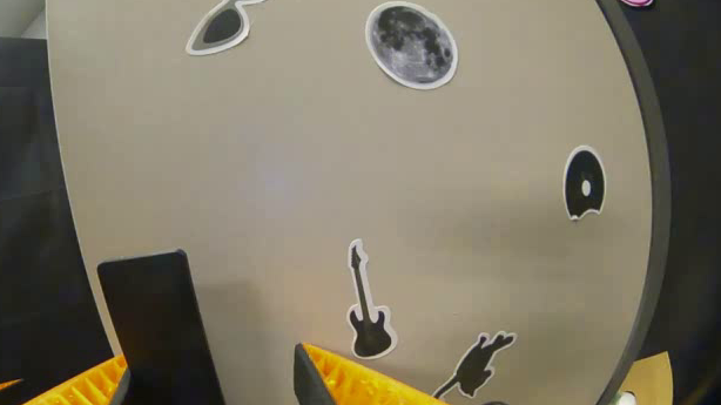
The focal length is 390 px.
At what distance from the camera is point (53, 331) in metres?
0.761

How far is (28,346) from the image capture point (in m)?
0.680

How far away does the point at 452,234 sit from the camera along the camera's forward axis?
0.123 metres

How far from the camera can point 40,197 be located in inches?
30.36

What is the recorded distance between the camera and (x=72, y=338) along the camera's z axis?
2.666 feet

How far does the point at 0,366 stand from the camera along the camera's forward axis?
1.924 feet
